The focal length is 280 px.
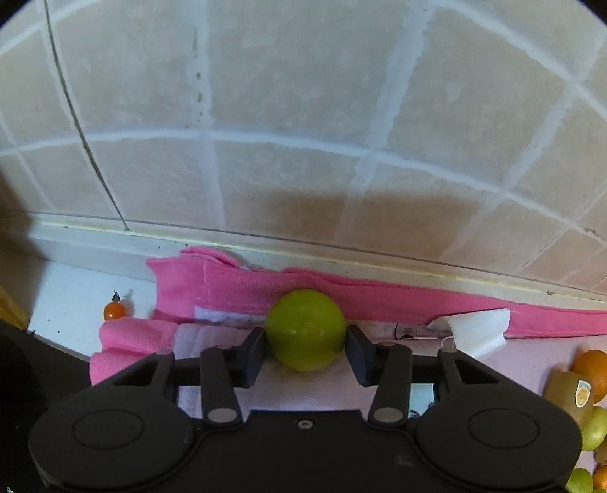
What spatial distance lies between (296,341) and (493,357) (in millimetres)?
163

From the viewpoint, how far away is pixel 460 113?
0.103 meters

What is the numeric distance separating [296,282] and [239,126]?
0.094 m

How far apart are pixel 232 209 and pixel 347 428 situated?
145 mm

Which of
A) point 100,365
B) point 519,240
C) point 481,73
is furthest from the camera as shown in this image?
point 519,240

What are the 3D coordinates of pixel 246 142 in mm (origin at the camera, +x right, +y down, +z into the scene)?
(-30, -60, 129)

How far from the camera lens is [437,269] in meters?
0.189

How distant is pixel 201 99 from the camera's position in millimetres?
108

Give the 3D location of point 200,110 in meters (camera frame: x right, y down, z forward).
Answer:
(-0.050, -0.072, 0.112)

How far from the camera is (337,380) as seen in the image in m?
0.154

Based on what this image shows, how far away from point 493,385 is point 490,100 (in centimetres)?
11.7

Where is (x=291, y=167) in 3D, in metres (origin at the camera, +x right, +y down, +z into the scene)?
(-0.008, -0.050, 0.141)

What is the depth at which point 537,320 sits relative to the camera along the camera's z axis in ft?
0.659

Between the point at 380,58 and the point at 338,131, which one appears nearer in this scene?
the point at 380,58

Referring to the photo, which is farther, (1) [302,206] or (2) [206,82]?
(1) [302,206]

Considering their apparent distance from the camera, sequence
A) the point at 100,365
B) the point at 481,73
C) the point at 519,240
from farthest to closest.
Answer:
the point at 519,240, the point at 100,365, the point at 481,73

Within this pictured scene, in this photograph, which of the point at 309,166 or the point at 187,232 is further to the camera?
the point at 187,232

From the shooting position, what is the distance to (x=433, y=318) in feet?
0.579

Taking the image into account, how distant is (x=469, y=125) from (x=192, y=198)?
0.160 metres

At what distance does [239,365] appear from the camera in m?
0.108

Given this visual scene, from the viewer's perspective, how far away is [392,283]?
0.590 ft

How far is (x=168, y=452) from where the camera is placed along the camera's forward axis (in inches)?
1.66

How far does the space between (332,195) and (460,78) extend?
0.307ft
